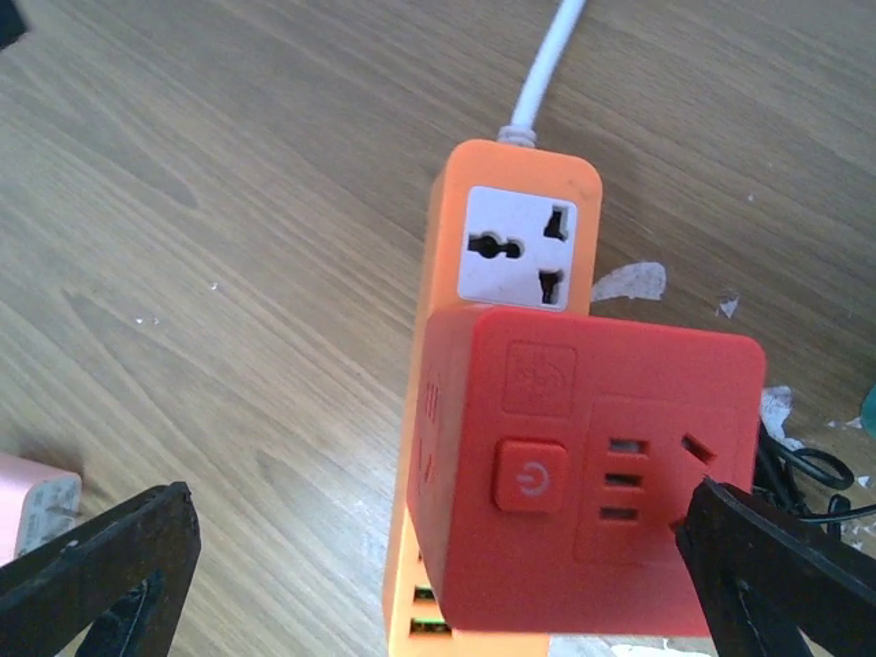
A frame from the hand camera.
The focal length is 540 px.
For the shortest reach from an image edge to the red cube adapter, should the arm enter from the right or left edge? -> right
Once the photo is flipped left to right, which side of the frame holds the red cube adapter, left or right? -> left
